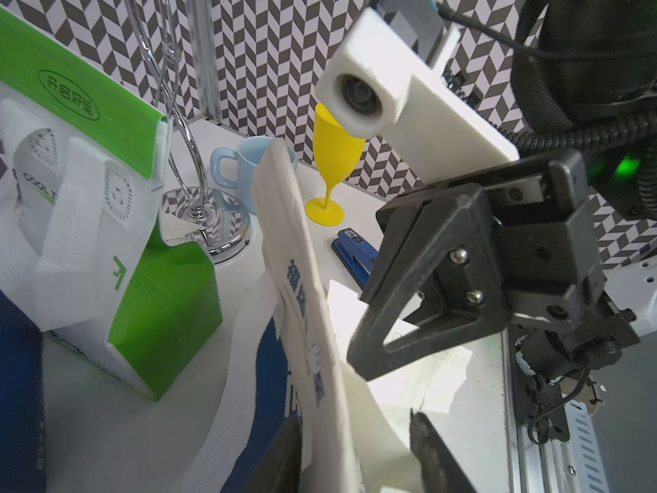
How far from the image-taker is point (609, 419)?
14.14 inches

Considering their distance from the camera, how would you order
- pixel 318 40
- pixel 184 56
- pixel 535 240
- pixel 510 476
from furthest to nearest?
1. pixel 184 56
2. pixel 318 40
3. pixel 510 476
4. pixel 535 240

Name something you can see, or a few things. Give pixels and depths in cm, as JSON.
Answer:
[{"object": "green bag", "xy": [164, 307], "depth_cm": 23.5}, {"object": "stapler", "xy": [352, 254], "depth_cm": 43.7}]

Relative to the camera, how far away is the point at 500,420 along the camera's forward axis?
0.329m

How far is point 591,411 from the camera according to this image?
0.355 meters

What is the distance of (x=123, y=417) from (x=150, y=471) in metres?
0.056

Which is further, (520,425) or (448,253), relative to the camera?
(520,425)

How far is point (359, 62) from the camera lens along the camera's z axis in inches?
4.19

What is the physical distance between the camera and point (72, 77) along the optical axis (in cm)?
14.6

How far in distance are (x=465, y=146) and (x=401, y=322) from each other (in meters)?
0.079

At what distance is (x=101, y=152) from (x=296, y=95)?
514mm

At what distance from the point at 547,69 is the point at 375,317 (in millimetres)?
143

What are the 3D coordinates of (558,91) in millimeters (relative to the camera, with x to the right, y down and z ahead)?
(115, -73, 137)

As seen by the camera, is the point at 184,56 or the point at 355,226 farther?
the point at 184,56

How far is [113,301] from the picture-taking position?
177mm

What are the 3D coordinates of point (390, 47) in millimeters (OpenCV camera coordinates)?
(24, -69, 107)

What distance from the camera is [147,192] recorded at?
0.158 meters

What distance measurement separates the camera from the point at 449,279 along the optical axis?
130mm
